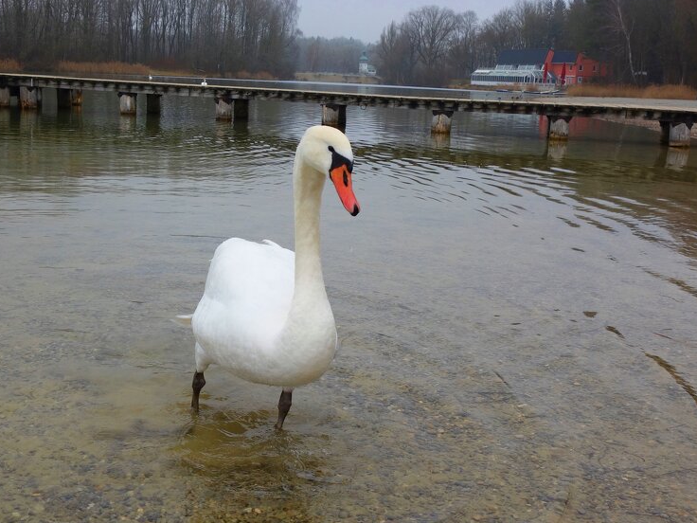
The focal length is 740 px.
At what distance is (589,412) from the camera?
484 cm

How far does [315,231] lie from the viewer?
3812 millimetres

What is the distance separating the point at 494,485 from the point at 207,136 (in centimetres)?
2025

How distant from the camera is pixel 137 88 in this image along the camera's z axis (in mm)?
27418

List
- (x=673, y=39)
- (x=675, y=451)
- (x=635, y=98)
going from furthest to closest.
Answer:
(x=673, y=39)
(x=635, y=98)
(x=675, y=451)

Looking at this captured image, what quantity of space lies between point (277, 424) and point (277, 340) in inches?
33.7

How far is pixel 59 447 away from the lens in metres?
3.88

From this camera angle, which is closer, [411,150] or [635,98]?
[411,150]

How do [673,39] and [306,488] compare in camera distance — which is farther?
[673,39]

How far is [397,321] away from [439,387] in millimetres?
1338

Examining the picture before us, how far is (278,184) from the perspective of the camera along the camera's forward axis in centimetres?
1377

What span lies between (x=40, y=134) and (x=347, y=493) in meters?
20.0

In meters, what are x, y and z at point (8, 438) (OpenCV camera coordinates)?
(-1.84, 0.96, 3.92)

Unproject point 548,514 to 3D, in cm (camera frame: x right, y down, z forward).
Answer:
(93, 119, 368)

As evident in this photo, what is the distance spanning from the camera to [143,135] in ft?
72.4

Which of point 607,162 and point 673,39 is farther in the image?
point 673,39

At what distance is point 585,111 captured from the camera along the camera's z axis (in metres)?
24.6

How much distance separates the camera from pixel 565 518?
366 cm

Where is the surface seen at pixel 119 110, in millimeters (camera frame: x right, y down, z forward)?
(-9485, -6270, 29891)

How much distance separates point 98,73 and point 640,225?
2553 inches

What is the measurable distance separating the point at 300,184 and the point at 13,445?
2062 millimetres

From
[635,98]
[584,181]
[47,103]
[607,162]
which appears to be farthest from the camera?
[635,98]

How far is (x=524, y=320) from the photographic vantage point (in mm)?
6585
